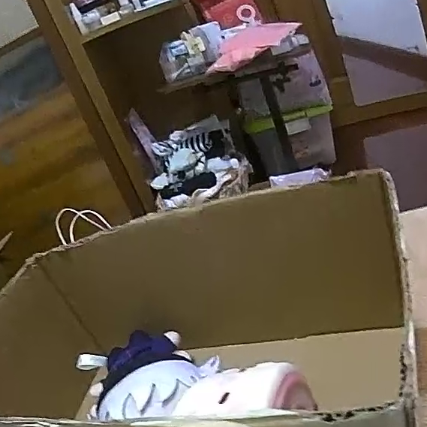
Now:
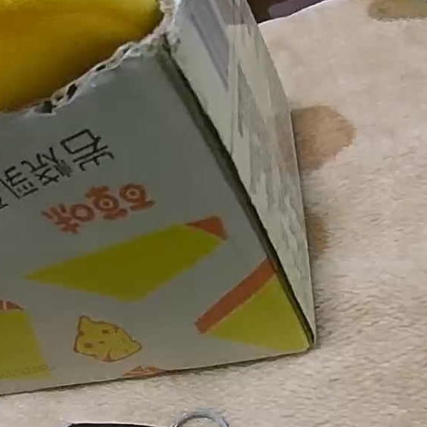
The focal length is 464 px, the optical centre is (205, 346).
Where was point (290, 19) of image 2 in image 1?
[415, 220]
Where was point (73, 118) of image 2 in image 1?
out of view
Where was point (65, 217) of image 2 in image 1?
out of view
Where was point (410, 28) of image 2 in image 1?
out of view
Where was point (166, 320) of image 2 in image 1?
out of view
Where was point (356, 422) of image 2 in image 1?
out of view
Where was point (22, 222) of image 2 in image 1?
out of view
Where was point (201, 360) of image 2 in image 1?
out of view
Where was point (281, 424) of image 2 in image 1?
out of view
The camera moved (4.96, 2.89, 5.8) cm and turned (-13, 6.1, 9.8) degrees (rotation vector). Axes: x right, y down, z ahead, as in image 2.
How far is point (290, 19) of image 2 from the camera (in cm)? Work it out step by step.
Match in image 1: (415, 220)
Lens distortion: too large to triangulate
Estimated depth: about 26.5 cm
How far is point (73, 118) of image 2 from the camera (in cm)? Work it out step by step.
Match in image 1: out of view, so can't triangulate
Estimated depth: about 7.4 cm
